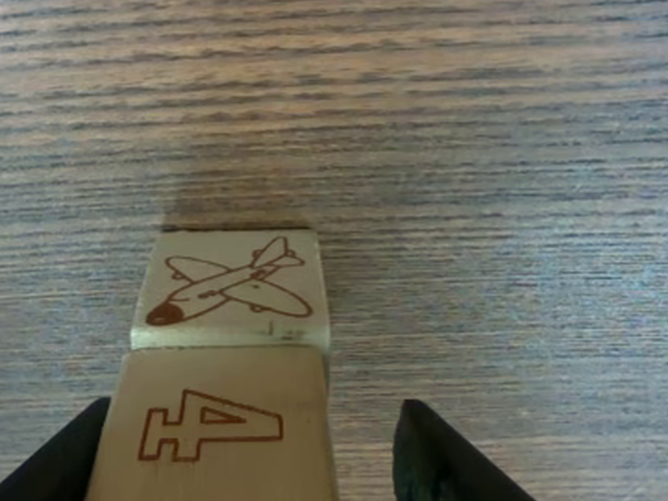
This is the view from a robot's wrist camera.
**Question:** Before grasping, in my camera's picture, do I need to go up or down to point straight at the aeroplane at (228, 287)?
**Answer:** up

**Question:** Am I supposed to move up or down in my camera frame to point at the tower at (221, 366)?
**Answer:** up

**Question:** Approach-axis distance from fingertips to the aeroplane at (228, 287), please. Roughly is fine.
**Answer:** 1 cm

